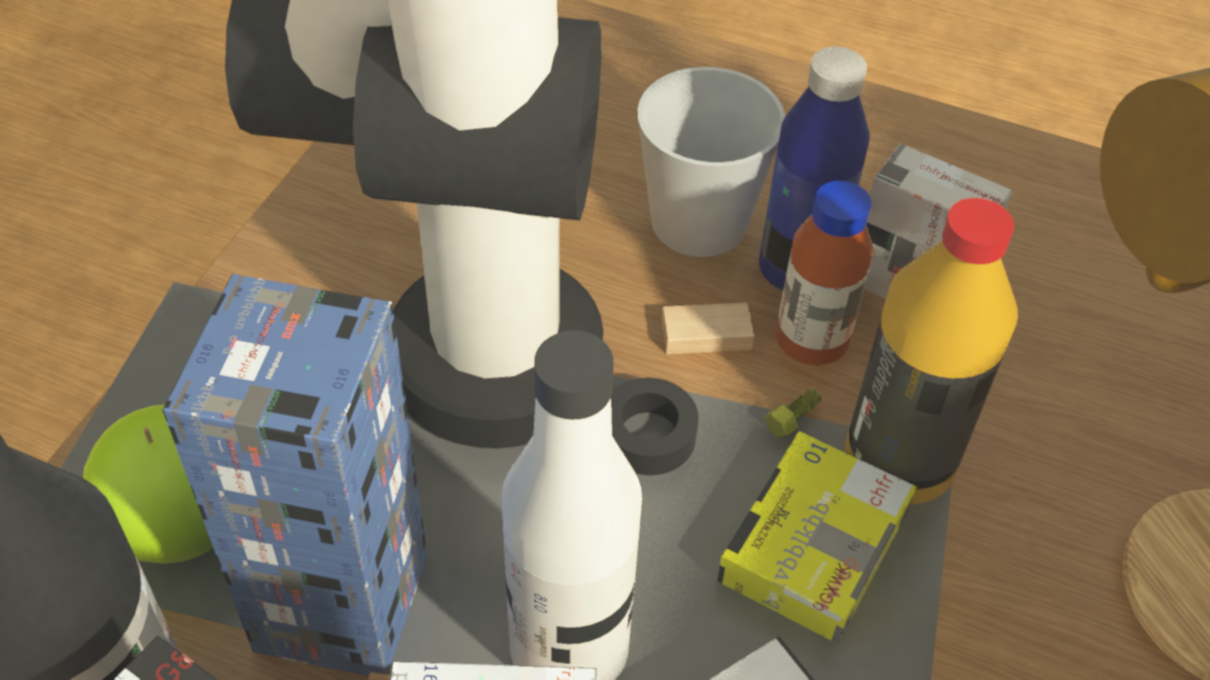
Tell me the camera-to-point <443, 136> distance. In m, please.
0.614 m
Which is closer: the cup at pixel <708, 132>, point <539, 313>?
point <539, 313>
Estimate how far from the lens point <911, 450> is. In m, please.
0.717 m
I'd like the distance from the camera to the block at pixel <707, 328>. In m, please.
0.813 m
